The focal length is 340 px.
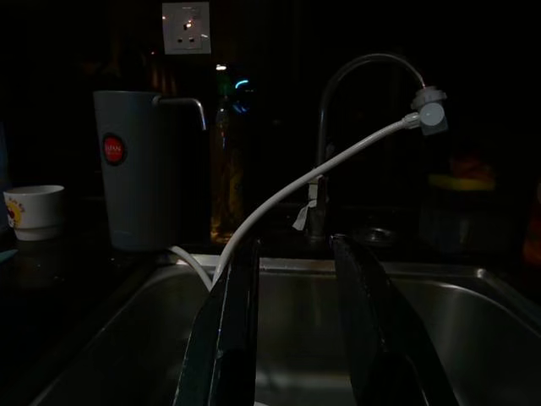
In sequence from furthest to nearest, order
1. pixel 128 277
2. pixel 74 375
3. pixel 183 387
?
1. pixel 128 277
2. pixel 74 375
3. pixel 183 387

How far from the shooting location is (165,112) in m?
0.495

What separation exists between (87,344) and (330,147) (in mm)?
433

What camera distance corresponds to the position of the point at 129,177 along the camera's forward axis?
0.501 metres

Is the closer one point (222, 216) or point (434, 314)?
point (434, 314)

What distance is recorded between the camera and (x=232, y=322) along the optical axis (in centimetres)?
6.8

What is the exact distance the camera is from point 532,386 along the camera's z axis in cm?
38.4

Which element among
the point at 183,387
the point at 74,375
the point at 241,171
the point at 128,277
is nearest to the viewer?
the point at 183,387

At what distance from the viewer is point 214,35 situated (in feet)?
1.907

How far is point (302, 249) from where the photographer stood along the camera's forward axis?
55.9 cm

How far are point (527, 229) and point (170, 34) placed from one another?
0.655m

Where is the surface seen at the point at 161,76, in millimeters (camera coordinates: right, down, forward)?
(-192, -211, 606)

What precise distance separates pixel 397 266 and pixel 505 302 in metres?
0.140

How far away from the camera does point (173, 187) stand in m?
0.535

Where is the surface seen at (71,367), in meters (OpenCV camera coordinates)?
(-0.186, 0.162, 0.319)

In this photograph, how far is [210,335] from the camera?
0.066 m

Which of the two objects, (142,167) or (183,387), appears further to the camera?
(142,167)

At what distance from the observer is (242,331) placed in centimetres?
6.6

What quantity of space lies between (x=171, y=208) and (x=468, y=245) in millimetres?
476

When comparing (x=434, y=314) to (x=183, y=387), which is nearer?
(x=183, y=387)

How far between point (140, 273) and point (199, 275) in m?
0.086

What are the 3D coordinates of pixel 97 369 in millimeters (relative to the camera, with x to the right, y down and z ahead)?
(-182, 184, 360)

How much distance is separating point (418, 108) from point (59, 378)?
0.496 metres
